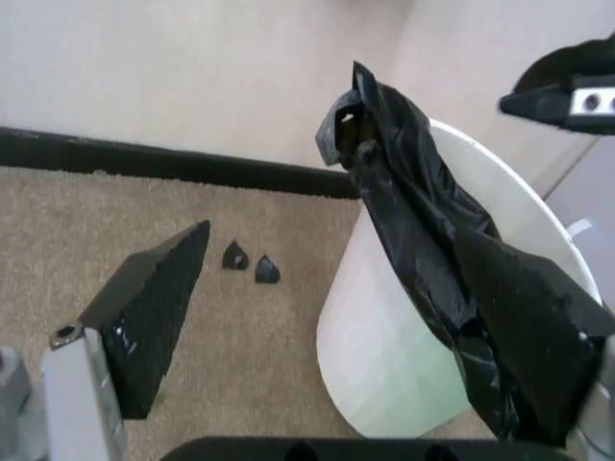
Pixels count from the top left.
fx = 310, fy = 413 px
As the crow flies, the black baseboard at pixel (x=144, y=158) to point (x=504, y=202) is 571 millimeters.
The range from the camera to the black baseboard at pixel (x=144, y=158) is 547 millimeters.
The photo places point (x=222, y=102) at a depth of 529 millimeters.
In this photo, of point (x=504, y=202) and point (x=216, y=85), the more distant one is point (x=216, y=85).
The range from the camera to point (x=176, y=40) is 456 millimeters.
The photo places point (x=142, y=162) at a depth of 550 millimeters.
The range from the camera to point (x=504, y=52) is 610 millimeters.
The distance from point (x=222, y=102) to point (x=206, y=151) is 84 millimeters.
